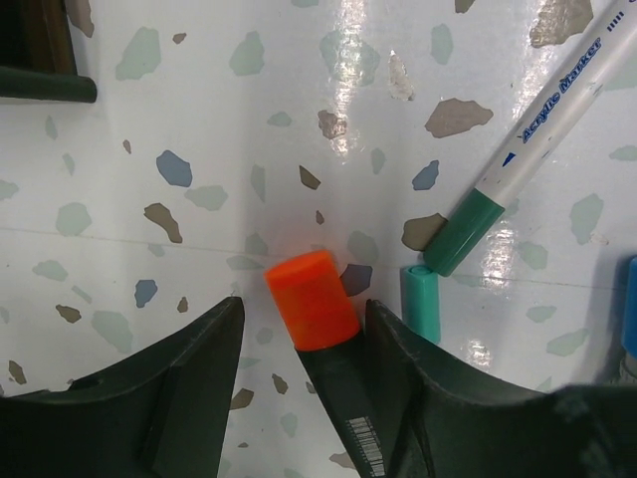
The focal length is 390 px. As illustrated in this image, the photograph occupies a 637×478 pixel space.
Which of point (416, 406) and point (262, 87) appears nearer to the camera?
point (416, 406)

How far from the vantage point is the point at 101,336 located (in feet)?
0.586

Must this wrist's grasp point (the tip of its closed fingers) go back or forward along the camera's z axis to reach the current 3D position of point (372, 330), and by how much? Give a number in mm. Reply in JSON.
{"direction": "back", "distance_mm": 22}

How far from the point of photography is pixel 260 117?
0.138m

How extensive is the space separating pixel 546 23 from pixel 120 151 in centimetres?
15.4

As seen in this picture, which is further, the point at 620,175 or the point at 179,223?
the point at 179,223

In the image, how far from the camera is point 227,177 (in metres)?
0.147

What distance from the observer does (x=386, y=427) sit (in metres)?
0.103

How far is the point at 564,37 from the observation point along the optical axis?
11.7cm

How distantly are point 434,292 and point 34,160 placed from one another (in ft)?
0.550

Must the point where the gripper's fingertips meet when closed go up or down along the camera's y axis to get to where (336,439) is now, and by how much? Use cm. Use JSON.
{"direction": "down", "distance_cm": 6.5}

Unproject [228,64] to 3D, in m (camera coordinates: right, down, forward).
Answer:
(-0.034, -0.062, 0.134)

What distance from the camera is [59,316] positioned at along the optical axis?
0.179m

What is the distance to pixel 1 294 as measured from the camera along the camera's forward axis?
0.180 meters

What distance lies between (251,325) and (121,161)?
0.084 meters

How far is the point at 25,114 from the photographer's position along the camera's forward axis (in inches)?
5.97

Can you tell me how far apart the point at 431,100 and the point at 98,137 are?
126mm

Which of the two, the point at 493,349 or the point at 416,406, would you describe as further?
the point at 493,349

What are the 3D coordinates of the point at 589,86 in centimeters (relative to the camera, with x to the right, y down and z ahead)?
(7.9, -4.6, 11.4)

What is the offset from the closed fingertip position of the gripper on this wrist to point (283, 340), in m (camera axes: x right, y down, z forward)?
(-0.009, 0.017, 0.016)

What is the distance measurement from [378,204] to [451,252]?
0.030 meters

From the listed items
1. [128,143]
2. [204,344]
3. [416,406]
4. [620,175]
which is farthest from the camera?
[128,143]

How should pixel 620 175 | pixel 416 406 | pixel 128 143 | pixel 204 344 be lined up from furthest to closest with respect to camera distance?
1. pixel 128 143
2. pixel 620 175
3. pixel 204 344
4. pixel 416 406

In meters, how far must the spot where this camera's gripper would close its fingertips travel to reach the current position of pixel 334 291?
0.016

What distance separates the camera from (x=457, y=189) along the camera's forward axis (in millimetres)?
135

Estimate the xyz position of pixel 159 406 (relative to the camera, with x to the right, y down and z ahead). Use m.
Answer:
(-0.030, 0.030, 0.069)

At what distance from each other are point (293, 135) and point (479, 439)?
0.114 meters
